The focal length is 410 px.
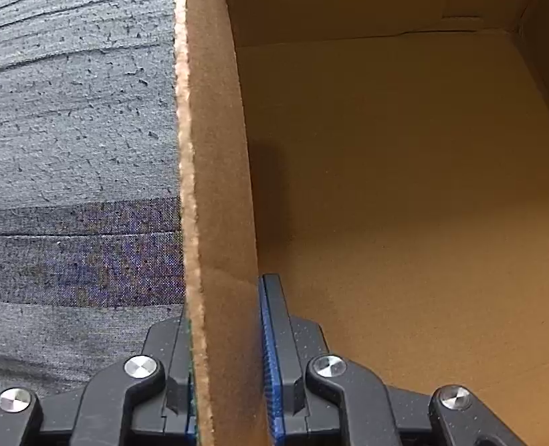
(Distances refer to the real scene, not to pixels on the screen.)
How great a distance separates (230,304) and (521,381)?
16.4 cm

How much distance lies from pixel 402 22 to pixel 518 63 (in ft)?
0.279

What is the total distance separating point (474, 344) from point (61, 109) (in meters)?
0.253

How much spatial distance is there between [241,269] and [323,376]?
0.111ft

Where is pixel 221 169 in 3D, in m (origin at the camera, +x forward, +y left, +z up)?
(0.098, 0.013, 0.013)

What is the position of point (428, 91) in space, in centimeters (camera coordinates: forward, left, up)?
(21.2, -8.8, 7.1)

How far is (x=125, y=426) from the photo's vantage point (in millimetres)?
65

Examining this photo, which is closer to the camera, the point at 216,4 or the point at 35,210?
the point at 216,4

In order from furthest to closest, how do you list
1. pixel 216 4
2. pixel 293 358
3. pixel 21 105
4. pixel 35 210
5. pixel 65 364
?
pixel 21 105 → pixel 35 210 → pixel 65 364 → pixel 216 4 → pixel 293 358

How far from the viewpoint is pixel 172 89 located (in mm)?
214

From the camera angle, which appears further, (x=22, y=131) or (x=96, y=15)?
(x=96, y=15)

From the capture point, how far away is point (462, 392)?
0.074m

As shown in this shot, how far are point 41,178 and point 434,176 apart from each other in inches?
8.12

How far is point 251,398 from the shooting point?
9.2 centimetres

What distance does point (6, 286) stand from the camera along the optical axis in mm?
175

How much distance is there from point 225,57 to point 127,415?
10.5cm

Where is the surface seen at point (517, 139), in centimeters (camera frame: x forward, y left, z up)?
(20.3, -14.1, 4.3)

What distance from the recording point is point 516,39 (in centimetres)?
22.4

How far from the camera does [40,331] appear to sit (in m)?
0.169

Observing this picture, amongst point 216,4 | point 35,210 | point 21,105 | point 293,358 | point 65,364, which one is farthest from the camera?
point 21,105

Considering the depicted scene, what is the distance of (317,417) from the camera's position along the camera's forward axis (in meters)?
0.076

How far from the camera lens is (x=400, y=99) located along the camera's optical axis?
21.0cm

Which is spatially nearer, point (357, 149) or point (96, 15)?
point (357, 149)
